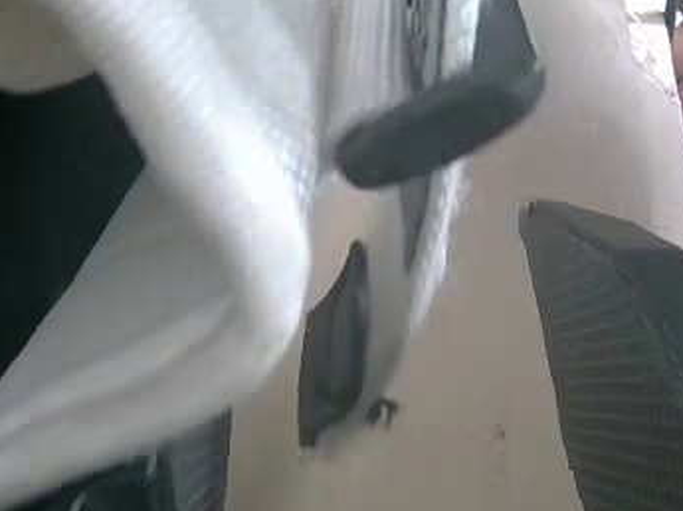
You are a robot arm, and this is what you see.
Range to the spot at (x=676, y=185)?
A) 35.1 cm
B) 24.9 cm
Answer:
B
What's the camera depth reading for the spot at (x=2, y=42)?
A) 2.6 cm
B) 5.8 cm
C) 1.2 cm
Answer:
B
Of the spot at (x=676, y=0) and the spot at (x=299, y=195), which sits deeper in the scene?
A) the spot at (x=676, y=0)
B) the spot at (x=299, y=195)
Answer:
A
